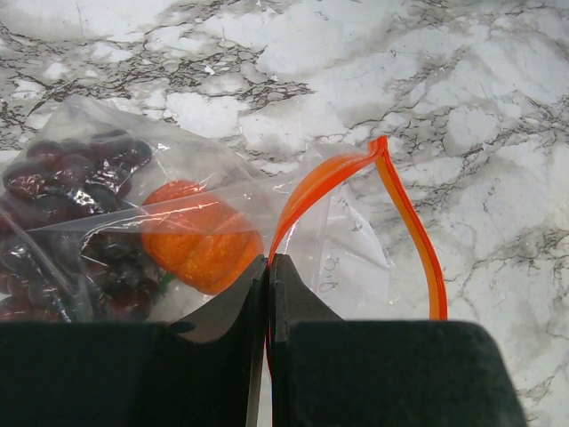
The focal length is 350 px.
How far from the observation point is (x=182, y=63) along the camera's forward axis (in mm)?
281

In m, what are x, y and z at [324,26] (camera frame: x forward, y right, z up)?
(0.328, 0.035, 0.182)

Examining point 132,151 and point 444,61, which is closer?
point 132,151

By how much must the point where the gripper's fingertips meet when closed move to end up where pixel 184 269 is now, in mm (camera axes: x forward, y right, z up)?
(59, -55, -12)

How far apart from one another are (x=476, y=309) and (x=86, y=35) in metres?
0.40

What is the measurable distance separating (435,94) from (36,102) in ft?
1.13

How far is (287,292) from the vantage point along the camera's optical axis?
9.8 cm

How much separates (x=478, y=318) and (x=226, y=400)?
1.035ft

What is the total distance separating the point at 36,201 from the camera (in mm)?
207

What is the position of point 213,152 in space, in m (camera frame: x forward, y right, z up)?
(0.273, -0.058, 0.051)

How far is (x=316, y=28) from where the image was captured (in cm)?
32.5

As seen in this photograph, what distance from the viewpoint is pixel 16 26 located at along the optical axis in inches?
9.91

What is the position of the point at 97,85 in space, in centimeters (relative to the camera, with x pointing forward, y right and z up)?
(25.9, -14.3, 9.9)

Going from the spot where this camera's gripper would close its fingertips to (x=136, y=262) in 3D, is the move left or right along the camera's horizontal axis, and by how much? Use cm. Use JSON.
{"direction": "left", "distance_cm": 8.4}

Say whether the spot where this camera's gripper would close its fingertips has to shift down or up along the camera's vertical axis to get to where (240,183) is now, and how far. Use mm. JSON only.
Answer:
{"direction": "up", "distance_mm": 46}

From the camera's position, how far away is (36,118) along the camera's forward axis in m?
0.24

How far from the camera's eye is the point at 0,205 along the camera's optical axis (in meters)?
0.20

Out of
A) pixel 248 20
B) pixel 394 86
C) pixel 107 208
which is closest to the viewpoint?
pixel 107 208

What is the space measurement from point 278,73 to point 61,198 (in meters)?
0.20

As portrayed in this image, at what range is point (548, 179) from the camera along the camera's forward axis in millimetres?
368

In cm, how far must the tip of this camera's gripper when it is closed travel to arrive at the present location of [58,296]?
13.4

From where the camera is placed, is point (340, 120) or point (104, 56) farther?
point (340, 120)

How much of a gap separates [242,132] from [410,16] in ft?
0.76

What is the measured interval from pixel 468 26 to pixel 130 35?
1.143 feet

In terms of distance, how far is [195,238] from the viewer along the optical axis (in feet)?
0.69

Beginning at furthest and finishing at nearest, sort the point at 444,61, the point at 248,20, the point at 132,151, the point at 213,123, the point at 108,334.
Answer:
the point at 444,61 > the point at 248,20 > the point at 213,123 > the point at 132,151 > the point at 108,334

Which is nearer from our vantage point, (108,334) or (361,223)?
(108,334)
